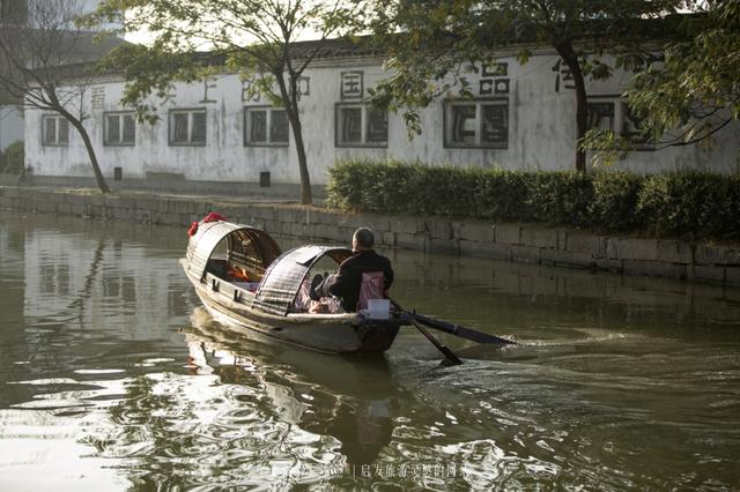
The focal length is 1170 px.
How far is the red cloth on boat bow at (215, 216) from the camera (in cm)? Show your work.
Edge pixels: (202, 220), (225, 217)
Actual size ≈ 32.9 cm
Size in the image = √((225 − 202)² + (220 − 217)²) = 23 px
Distance from the camera = focal length × actual size / size in the image = 1170 × 32.9 / 23 = 1673.6 cm
